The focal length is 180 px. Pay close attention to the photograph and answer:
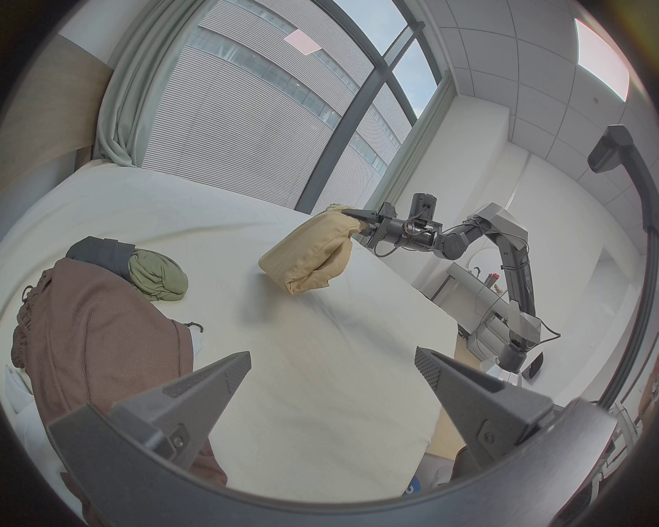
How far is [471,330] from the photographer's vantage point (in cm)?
206.4

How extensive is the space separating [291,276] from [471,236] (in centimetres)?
43.2

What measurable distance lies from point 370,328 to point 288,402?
34.3 centimetres

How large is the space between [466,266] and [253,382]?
9.413ft

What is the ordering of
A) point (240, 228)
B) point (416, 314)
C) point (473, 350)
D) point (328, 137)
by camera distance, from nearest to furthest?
point (240, 228) → point (416, 314) → point (328, 137) → point (473, 350)

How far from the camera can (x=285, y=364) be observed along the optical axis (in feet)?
0.936

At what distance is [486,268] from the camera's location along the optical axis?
6.638 ft

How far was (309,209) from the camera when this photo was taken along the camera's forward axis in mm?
1574

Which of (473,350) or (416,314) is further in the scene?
(473,350)

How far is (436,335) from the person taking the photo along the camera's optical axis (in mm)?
712

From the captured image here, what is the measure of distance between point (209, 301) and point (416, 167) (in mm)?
2499

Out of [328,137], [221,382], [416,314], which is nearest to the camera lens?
[221,382]

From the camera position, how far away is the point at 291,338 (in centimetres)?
34.5

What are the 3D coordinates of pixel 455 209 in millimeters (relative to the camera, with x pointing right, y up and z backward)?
(1439, 617, -1726)

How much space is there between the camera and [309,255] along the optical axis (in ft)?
0.946

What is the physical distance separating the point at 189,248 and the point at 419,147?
2417 millimetres

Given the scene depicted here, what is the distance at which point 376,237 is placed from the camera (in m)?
0.373

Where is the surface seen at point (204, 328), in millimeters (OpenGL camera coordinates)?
(-214, -111, -257)

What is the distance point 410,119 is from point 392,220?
7.604ft

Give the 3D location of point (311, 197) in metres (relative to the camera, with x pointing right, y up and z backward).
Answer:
(-0.164, 0.598, -1.536)

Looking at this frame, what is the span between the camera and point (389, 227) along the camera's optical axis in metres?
0.366

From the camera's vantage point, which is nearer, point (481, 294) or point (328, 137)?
point (328, 137)

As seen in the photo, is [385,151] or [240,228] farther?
[385,151]
